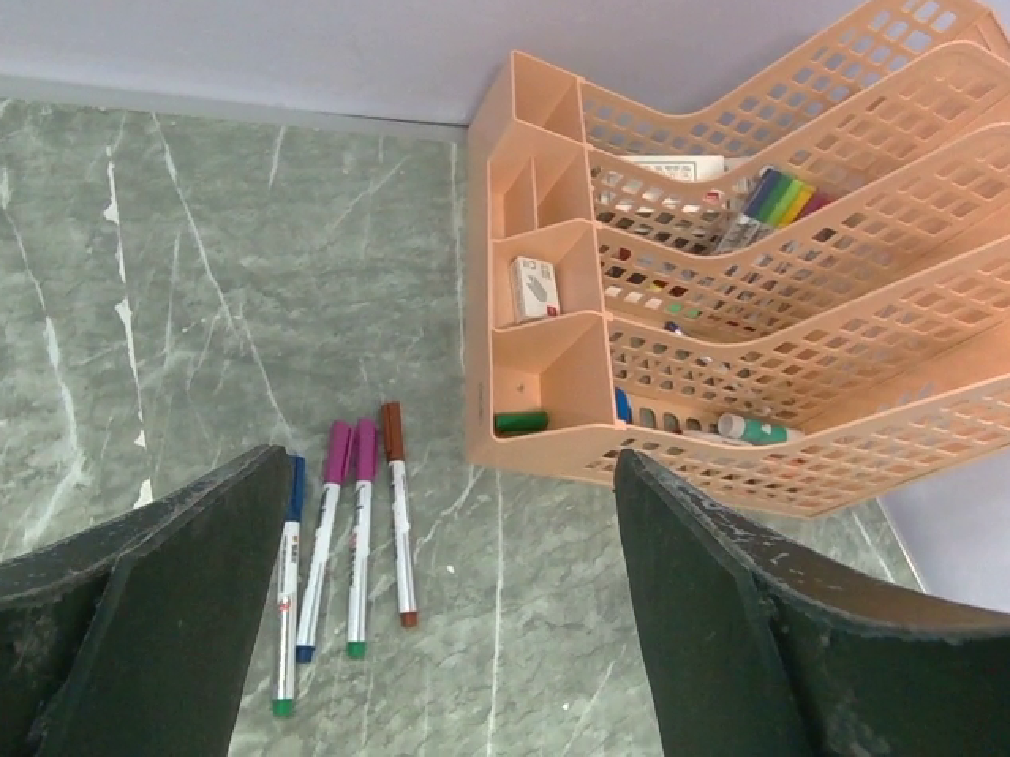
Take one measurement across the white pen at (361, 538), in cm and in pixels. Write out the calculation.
Real size ≈ 14.0 cm
Endpoints: (356, 658), (367, 419)
Size in the image = √((367 − 356)² + (658 − 419)²) = 239 px
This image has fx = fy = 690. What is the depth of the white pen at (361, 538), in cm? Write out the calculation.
Depth = focal length × real size ÷ size in the image = 690 × 14.0 ÷ 239 = 40.4 cm
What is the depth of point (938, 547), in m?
0.638
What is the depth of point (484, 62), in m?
0.568
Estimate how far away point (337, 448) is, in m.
0.417
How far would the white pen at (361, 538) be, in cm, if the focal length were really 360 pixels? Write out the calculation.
Depth = focal length × real size ÷ size in the image = 360 × 14.0 ÷ 239 = 21.1 cm
